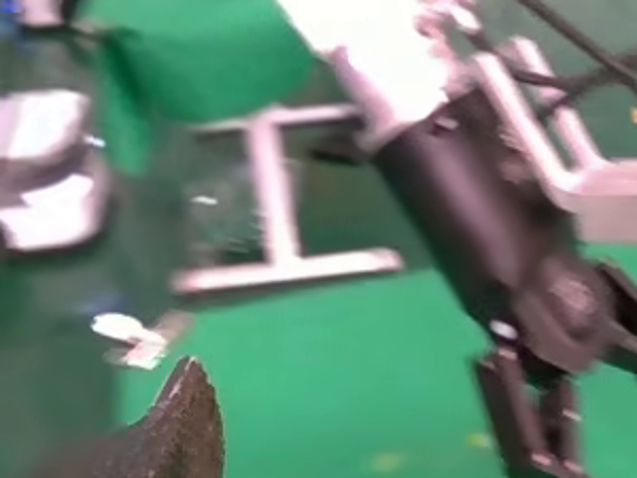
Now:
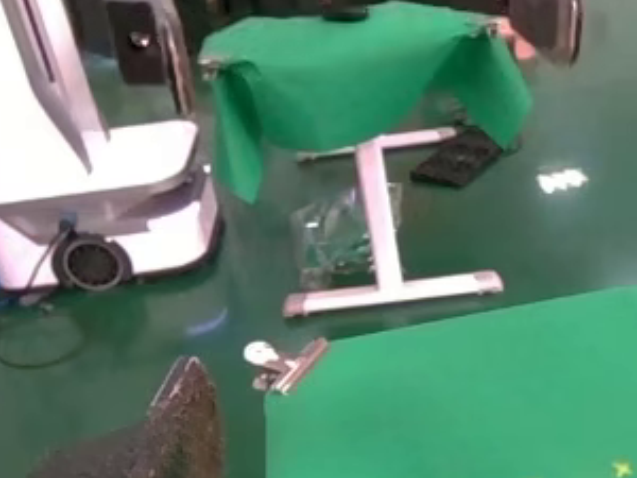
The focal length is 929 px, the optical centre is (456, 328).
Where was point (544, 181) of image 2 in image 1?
hidden
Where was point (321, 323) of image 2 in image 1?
[212, 300]
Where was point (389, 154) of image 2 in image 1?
[285, 130]
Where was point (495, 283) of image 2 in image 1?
[393, 261]
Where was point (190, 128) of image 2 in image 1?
[76, 99]
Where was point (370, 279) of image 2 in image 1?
[262, 256]
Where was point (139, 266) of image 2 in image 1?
[19, 242]
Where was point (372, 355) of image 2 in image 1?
[235, 332]
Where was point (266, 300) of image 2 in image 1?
[155, 277]
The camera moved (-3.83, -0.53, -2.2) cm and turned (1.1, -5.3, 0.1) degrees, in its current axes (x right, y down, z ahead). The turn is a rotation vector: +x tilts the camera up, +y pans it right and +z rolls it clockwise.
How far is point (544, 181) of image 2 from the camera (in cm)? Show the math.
In image 1: hidden, so can't triangulate
Depth by eye ~ 253.0 cm
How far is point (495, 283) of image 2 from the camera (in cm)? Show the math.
In image 1: (393, 261)
Lens distortion: small
Corrected for the turn = (393, 261) rotated by (-1.1, 5.3, -0.1) degrees = (479, 279)
Disparity in x = 479 - 495 = -16 px
Pixels from centre = 479 - 456 = 23 px
Depth = (focal length * move right - pixels from centre * move ahead) / disparity = (929 * (-3.83) - 23 * (-2.2)) / (-16) = (-3558.07 - (-50.6)) / (-16) = -3507.47 / (-16) = 219.2 cm
